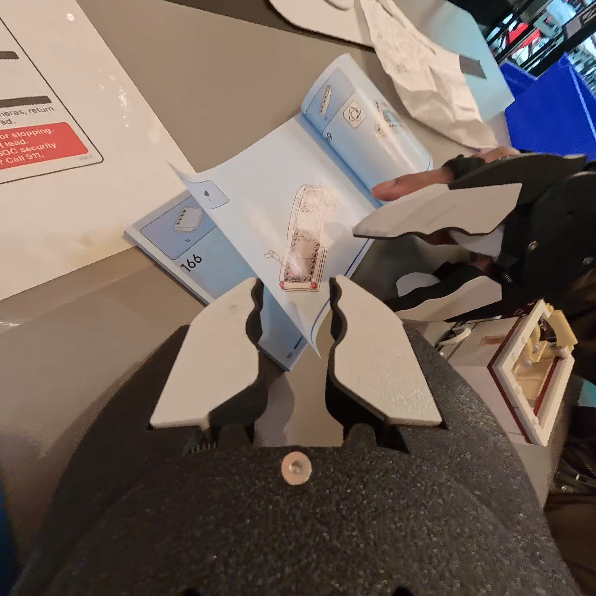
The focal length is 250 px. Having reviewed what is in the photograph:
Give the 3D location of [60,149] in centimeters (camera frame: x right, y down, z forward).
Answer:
(-13.0, -8.1, 13.7)

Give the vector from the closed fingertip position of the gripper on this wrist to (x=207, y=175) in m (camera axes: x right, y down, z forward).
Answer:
(-0.062, -0.076, 0.030)

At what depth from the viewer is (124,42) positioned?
0.169m

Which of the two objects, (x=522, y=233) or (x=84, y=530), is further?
(x=522, y=233)

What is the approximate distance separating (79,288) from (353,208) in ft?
0.686

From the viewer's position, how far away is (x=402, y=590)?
0.038 m

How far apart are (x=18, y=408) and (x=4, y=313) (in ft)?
0.138

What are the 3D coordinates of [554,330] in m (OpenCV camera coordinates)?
(0.239, 0.030, 0.234)

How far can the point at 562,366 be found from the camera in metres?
0.220

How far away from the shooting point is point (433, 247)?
0.934ft

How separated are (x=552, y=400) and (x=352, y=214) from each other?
217mm

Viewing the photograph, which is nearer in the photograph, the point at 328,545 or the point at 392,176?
the point at 328,545

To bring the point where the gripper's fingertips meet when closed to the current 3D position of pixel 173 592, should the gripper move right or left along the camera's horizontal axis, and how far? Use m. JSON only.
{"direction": "left", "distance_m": 0.018}

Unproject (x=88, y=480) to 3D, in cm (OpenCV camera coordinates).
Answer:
(-4.3, 3.7, 5.1)

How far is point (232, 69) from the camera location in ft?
0.685

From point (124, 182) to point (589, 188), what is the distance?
0.264 metres

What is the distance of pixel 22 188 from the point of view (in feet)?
0.409

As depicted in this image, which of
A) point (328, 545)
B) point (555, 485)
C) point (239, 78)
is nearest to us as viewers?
point (328, 545)

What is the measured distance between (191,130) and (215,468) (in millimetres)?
207

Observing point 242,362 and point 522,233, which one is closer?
point 242,362

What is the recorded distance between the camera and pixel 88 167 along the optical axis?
141 millimetres

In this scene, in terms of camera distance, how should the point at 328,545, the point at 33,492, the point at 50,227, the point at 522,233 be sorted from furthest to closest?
the point at 522,233
the point at 50,227
the point at 33,492
the point at 328,545

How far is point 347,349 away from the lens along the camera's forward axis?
82 mm

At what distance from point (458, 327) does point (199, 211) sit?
0.883ft

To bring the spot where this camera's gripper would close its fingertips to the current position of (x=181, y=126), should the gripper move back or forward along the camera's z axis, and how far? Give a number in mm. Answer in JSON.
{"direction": "forward", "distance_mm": 30}

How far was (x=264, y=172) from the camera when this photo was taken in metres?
0.194

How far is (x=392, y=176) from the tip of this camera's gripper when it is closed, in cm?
15.0
